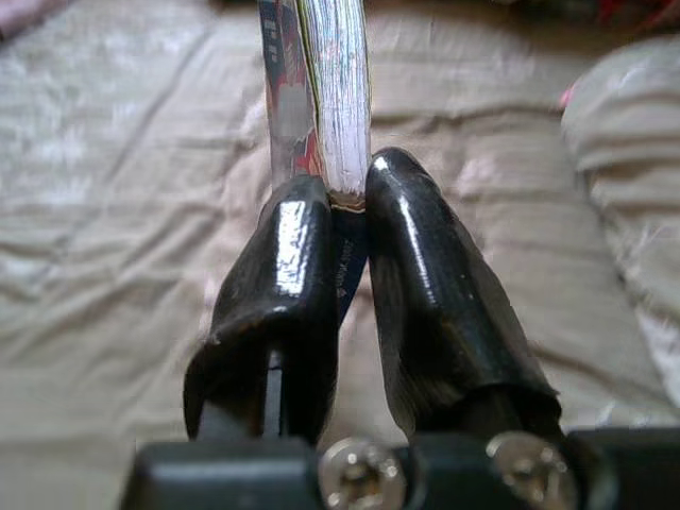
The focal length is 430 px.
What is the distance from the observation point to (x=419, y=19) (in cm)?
79.9

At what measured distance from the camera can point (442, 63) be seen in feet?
2.240

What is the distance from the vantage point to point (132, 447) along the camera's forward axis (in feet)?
0.987

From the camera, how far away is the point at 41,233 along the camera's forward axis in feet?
1.484

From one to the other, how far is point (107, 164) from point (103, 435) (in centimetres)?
35.9

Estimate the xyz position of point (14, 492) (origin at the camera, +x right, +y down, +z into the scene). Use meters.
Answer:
(-0.216, 0.160, 0.284)

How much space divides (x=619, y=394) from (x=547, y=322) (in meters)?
0.074

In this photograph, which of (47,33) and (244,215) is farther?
(47,33)

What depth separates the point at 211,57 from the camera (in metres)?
0.728

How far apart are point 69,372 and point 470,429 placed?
0.367 metres

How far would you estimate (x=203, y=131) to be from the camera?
580mm

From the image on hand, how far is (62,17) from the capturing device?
2.877 ft

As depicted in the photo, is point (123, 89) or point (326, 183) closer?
point (326, 183)

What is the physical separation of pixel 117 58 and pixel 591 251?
0.800 m

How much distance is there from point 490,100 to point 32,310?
23.95 inches

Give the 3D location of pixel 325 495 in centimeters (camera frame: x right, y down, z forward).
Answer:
(-0.1, 3.0, 5.2)

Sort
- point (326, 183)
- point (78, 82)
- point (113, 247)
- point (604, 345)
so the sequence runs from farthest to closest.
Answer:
1. point (78, 82)
2. point (113, 247)
3. point (604, 345)
4. point (326, 183)

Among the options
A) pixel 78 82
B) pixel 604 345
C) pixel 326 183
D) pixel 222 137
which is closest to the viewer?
pixel 326 183

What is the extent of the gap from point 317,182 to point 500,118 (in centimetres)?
56.4

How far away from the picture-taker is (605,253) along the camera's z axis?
0.408 meters

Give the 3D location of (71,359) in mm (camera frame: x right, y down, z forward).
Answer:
(-221, 89, 350)

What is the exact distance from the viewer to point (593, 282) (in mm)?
387

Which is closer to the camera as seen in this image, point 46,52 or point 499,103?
point 499,103
